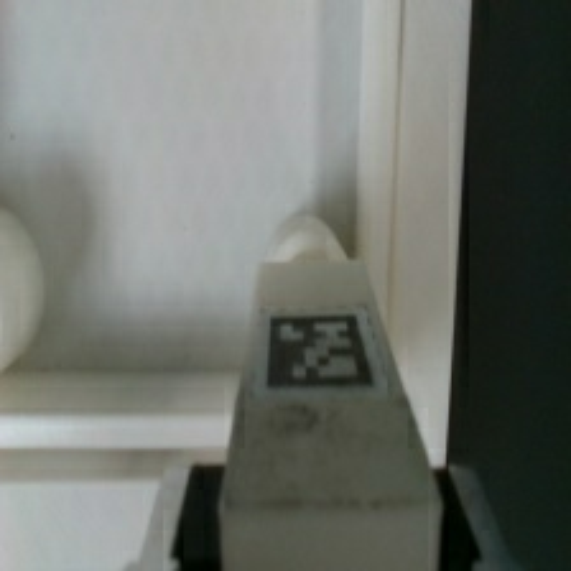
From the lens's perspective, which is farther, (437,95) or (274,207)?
(274,207)

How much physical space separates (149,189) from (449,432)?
0.424 feet

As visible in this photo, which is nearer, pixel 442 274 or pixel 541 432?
pixel 442 274

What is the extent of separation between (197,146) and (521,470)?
0.492 ft

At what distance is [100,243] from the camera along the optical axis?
0.481 ft

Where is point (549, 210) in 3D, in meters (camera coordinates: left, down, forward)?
(-0.100, -0.015, 0.156)

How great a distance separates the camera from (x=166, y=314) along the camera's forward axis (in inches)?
5.93

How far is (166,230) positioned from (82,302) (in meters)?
0.035

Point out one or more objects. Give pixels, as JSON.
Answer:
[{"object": "leg", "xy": [317, 383]}]

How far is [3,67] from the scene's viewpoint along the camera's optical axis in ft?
0.453

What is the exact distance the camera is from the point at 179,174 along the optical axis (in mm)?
145

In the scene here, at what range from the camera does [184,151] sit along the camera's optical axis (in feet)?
0.473

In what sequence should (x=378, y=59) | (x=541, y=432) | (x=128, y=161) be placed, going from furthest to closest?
(x=541, y=432) → (x=128, y=161) → (x=378, y=59)

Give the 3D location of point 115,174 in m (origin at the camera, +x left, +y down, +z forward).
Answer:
(0.062, -0.021, 0.144)

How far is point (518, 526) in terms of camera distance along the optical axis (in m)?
0.172

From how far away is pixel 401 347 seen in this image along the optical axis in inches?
5.16

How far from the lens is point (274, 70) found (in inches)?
5.62

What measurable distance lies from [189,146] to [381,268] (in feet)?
0.234
